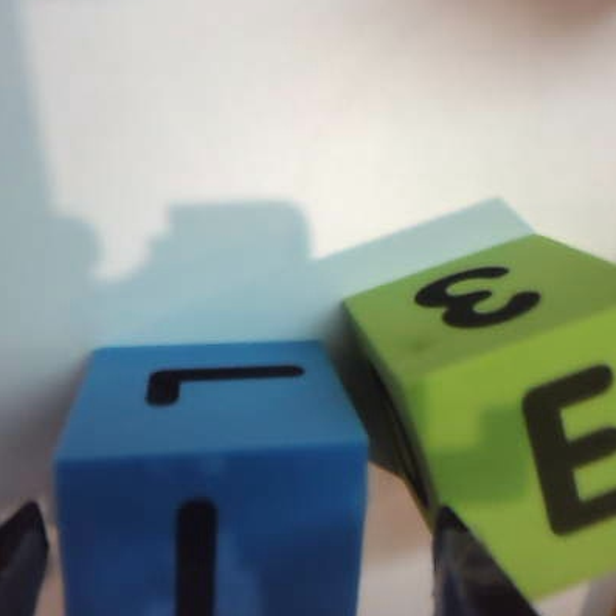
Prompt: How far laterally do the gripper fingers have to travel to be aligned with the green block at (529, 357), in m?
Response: I'd say 0.046m right.

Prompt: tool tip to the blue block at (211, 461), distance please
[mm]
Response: Estimated at 19mm.

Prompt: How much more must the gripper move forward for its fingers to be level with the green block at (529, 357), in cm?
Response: 3.0cm ahead.

